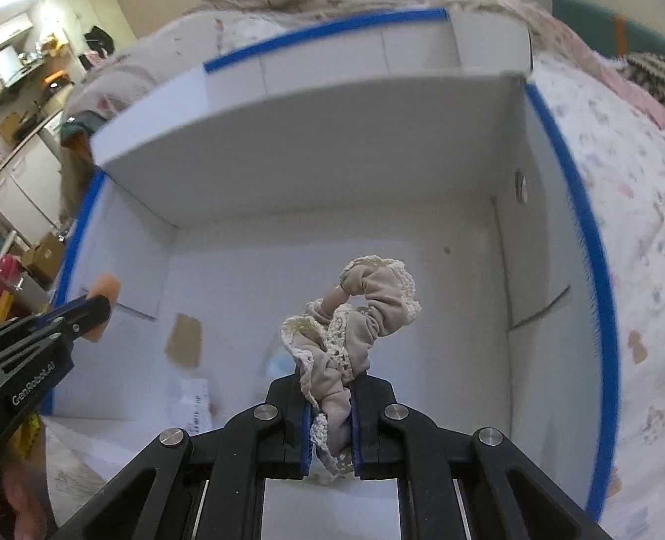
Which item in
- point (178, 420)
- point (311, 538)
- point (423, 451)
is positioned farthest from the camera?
point (178, 420)

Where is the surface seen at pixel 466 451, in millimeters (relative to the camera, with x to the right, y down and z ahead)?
(34, 46, 61)

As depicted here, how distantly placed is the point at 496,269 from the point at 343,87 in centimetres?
16.3

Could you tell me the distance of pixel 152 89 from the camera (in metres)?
0.445

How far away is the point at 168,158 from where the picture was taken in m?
0.205

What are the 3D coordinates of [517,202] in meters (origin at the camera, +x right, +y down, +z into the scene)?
(0.124, -0.046, 0.174)

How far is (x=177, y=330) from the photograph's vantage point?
0.815 ft

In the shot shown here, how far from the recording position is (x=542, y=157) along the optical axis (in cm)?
11.6

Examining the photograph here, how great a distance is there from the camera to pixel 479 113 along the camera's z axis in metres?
0.149

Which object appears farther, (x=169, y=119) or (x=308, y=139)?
(x=169, y=119)

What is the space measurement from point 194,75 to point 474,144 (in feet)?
1.244

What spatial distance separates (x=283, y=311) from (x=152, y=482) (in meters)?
0.190

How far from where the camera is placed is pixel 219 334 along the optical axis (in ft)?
0.804

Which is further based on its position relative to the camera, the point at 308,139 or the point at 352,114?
the point at 308,139

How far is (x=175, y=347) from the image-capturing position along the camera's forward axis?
24.6 cm

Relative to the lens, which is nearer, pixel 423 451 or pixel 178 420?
pixel 423 451

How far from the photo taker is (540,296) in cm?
14.1

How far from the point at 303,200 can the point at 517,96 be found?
18.6cm

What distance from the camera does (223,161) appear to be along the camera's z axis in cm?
21.0

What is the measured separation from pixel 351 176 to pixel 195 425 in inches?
9.22

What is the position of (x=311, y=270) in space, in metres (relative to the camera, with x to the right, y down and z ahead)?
(-0.017, 0.001, 0.244)

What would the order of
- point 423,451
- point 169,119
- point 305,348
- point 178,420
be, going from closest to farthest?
point 423,451 < point 305,348 < point 178,420 < point 169,119

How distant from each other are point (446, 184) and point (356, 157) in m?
0.072
